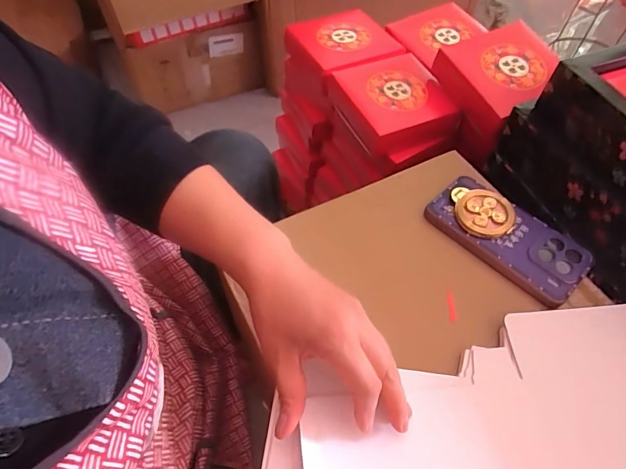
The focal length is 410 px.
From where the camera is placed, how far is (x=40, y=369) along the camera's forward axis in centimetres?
14.6

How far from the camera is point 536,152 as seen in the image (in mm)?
443

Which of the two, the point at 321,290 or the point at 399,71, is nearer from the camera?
the point at 321,290

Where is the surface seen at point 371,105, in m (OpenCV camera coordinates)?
(0.076, -0.165, 0.524)

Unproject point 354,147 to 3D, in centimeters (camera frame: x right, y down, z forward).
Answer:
(5.9, -12.3, 57.8)

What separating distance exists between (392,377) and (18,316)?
21.4 cm

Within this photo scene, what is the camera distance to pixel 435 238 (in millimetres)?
405

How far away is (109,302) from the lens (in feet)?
0.566

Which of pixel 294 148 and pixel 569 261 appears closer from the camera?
pixel 569 261

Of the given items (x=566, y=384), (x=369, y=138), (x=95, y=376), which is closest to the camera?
(x=95, y=376)

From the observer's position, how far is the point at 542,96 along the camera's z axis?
0.443 meters

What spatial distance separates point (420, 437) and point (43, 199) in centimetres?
28.5

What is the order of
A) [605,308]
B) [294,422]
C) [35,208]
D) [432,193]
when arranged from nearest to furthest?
1. [35,208]
2. [294,422]
3. [605,308]
4. [432,193]

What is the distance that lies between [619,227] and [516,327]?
0.153 m

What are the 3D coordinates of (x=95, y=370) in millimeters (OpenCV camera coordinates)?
(-81, 51, 153)

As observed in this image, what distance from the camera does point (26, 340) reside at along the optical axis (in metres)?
0.147

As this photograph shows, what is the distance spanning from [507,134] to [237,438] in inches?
17.58

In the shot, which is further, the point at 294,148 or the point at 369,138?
the point at 294,148

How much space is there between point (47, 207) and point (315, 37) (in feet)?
1.712

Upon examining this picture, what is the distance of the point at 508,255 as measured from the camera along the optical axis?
0.384m

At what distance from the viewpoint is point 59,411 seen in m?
0.146

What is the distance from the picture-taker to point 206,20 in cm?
99.2

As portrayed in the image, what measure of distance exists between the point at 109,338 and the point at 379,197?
0.314 m
